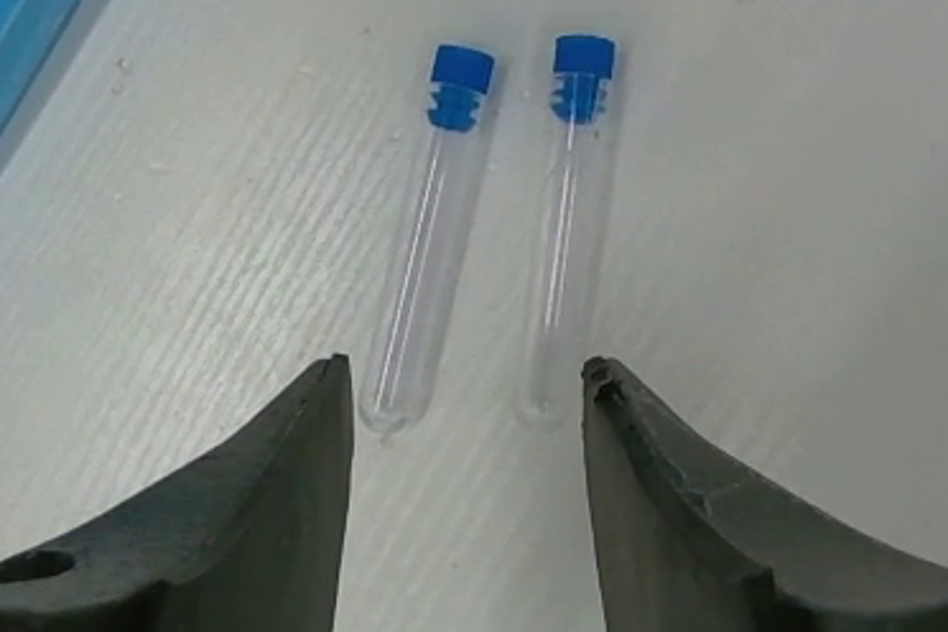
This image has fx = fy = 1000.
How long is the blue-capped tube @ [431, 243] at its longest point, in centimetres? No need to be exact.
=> 9
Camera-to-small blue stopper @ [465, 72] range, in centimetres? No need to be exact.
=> 21
